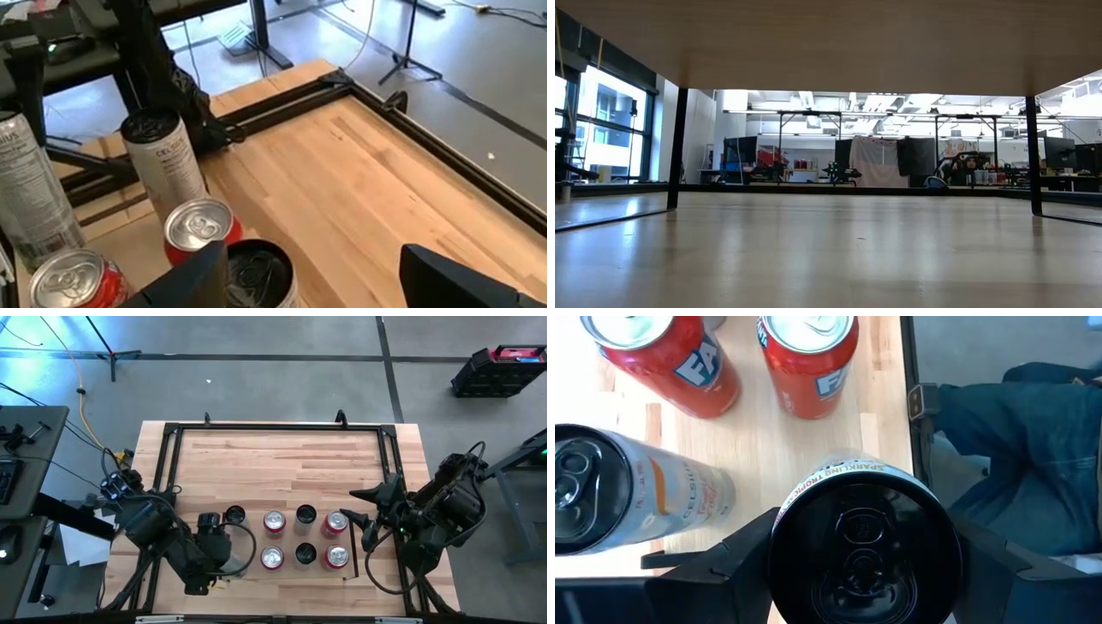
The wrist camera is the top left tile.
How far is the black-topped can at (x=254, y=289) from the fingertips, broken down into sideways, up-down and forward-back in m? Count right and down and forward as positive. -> -0.030, 0.083, 0.104
